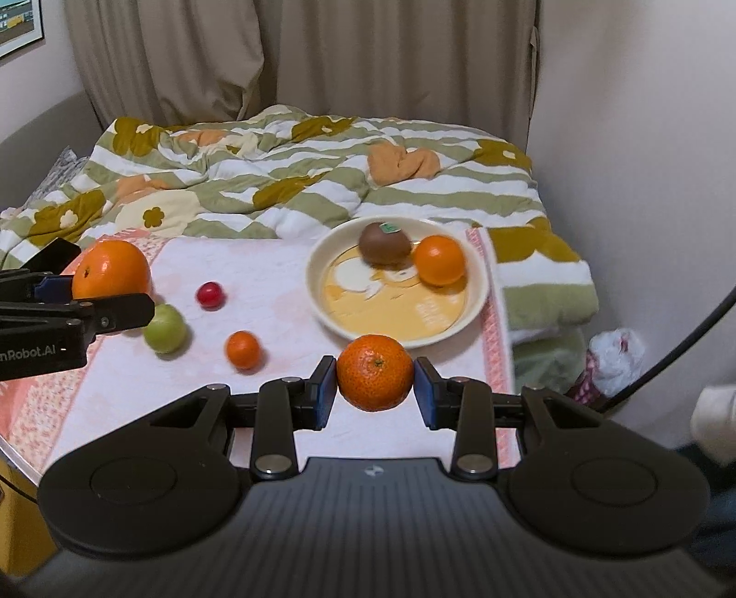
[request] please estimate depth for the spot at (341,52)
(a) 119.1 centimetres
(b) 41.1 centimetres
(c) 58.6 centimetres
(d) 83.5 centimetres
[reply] a
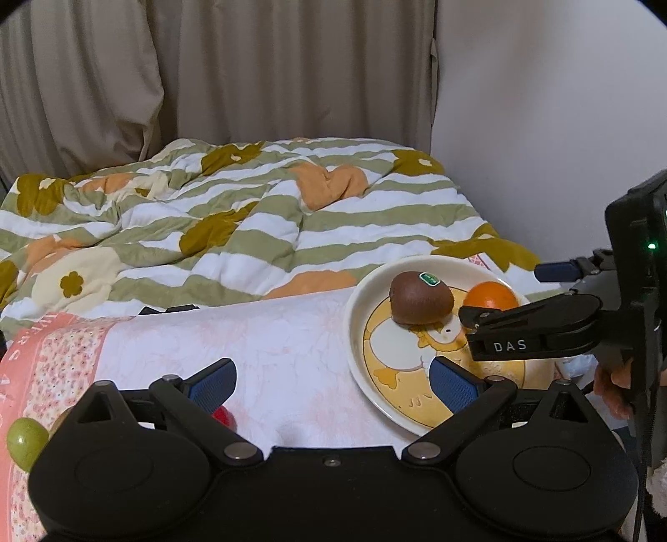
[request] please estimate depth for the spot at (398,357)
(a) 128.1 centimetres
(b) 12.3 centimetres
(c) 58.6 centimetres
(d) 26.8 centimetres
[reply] d
